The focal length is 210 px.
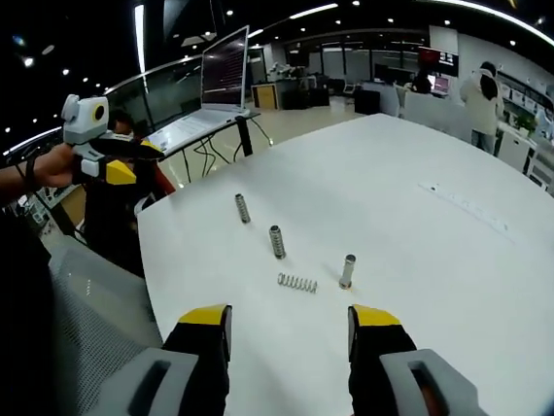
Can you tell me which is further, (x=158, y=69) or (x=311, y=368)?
(x=158, y=69)

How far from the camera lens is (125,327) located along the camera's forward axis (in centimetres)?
19.6

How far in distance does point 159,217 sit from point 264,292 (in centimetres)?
33.9

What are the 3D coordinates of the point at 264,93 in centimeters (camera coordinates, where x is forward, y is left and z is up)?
(475.9, 33.6, 296.7)

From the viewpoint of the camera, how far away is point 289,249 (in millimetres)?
312

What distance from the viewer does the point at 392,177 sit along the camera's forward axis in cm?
43.3

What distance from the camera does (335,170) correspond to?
0.488 metres

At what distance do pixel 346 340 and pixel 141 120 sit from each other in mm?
6496

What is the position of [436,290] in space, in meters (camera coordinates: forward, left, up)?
(0.203, -0.220, -0.110)

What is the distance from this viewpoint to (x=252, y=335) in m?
0.210

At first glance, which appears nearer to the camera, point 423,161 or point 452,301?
point 452,301

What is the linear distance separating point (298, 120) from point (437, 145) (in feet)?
11.705

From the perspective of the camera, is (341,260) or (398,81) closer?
(341,260)

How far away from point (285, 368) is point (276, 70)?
5.982 m

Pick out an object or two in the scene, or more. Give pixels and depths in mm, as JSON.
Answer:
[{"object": "loose spring", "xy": [296, 284], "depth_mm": 261}, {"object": "bare pin", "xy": [347, 269], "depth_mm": 220}]

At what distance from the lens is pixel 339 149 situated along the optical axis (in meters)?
0.589

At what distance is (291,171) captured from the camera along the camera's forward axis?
0.509 m

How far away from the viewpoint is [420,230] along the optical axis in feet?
0.960
